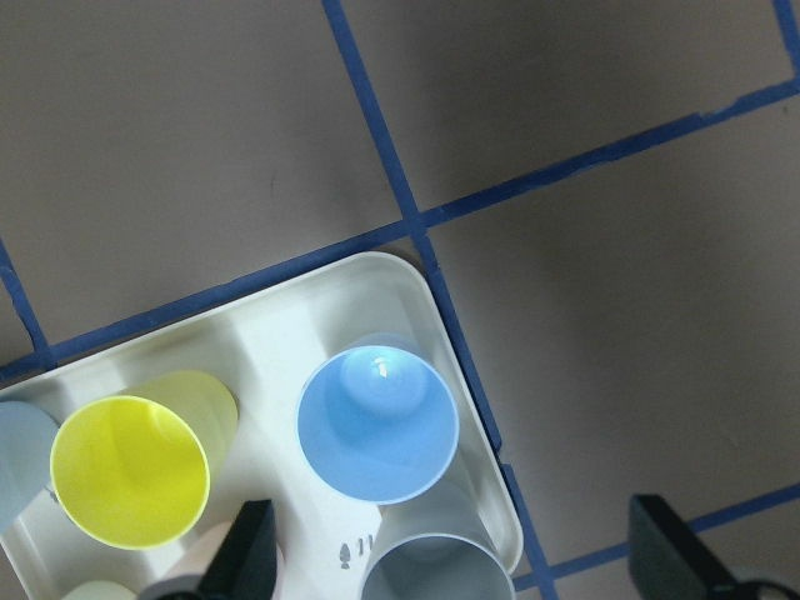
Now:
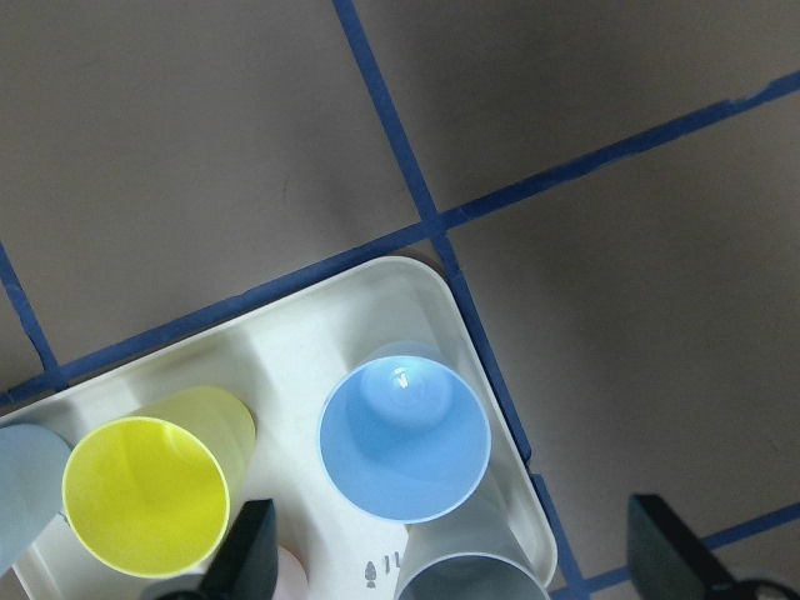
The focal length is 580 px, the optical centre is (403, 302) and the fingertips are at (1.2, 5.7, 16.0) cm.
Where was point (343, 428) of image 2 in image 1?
[321, 413]
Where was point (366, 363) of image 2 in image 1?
[345, 352]
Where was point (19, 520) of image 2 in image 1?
[6, 494]
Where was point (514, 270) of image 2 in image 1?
[489, 269]
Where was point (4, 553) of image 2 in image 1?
out of view
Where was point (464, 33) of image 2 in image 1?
[451, 39]
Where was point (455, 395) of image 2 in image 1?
[430, 386]
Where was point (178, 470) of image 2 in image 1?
[161, 448]
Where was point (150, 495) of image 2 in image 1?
[134, 472]
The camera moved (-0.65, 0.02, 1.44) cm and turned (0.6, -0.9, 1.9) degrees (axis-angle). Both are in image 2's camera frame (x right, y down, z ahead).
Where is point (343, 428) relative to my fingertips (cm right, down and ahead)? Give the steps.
Same point in image 1: (321, 413)
Lens distortion: small
With the camera's turn undone = (321, 413) rotated by (-0.6, 0.9, -1.9) degrees = (334, 422)
Shift in x = 334 - 343 = -9 px, too small to triangulate
Depth by eye ≈ 29.0 cm
Right of the camera = (x - centre x) · depth / focal length = (343 - 403) · 29.0 / 580 = -3.0 cm
Down from the camera = (y - centre y) · depth / focal length = (428 - 302) · 29.0 / 580 = 6.3 cm
From the fingertips = (right, down, depth) - fingertips = (-3.0, 6.3, 29.0) - (1.2, 5.7, 16.0) = (-4.2, 0.6, 13.0) cm
Between the fingers? no
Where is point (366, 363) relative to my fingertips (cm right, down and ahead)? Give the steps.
Same point in image 1: (345, 352)
Lens distortion: small, but the parallax is too slight for a reliable depth
Depth by eye ≈ 25.8 cm
Right of the camera = (x - centre x) · depth / focal length = (366 - 403) · 25.8 / 580 = -1.6 cm
Down from the camera = (y - centre y) · depth / focal length = (363 - 302) · 25.8 / 580 = 2.7 cm
From the fingertips = (right, down, depth) - fingertips = (-1.6, 2.7, 25.8) - (1.2, 5.7, 16.0) = (-2.8, -3.0, 9.8) cm
Between the fingers? no
